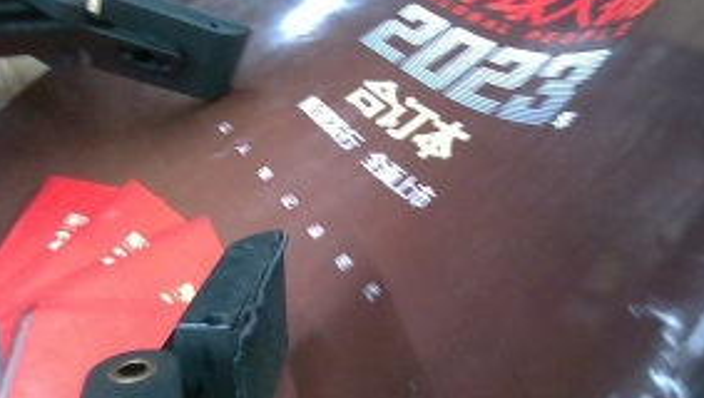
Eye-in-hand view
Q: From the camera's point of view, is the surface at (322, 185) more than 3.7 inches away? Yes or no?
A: Yes.
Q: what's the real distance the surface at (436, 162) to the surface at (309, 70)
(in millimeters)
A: Somewhere around 69 millimeters.
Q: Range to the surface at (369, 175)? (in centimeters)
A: That's 13.2 centimeters.
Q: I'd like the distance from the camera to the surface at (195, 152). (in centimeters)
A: Maybe 16.8 centimeters.
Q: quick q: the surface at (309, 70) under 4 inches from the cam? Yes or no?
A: No.
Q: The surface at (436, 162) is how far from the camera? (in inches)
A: It's roughly 4.9 inches from the lens.
